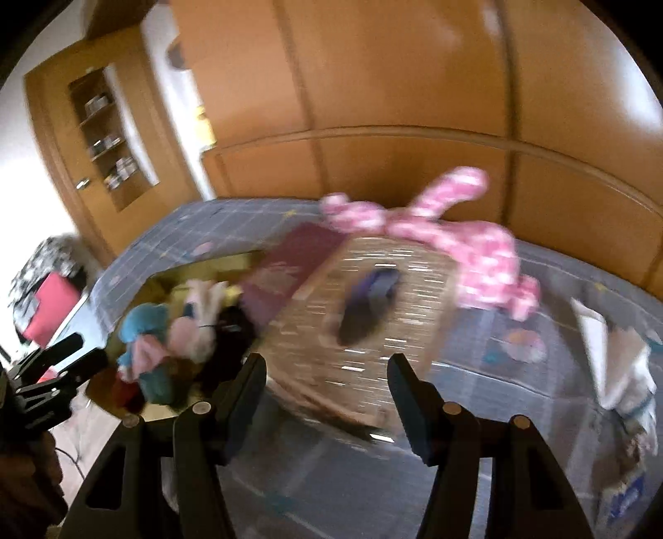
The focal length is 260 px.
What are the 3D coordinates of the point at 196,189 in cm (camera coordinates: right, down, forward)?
(-111.0, -85.5, 186.9)

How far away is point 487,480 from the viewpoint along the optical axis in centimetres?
14.4

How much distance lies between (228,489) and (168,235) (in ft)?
2.461

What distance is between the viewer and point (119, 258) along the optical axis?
724 millimetres

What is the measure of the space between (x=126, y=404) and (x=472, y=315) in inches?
19.21

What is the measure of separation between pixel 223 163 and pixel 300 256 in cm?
64.7

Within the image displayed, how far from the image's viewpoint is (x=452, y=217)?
43.3cm

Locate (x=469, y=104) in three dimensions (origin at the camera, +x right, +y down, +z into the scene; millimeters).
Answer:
(222, -286, 269)

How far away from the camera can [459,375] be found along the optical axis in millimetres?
229

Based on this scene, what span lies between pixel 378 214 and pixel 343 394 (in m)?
0.221

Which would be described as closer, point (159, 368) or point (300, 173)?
point (159, 368)

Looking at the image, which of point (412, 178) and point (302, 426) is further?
point (412, 178)

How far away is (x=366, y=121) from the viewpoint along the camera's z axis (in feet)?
1.289

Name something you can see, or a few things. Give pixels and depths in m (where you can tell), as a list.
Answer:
- red bin (49,306)
- pink spotted plush (456,240): 0.212 m
- blue plush (145,327): 0.300 m
- glittery woven box (373,327): 0.170 m

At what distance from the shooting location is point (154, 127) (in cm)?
134.3

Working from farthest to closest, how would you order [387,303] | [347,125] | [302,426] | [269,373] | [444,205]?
[347,125]
[444,205]
[302,426]
[387,303]
[269,373]

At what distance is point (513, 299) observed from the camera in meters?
0.236

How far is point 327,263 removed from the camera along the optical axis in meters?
0.225
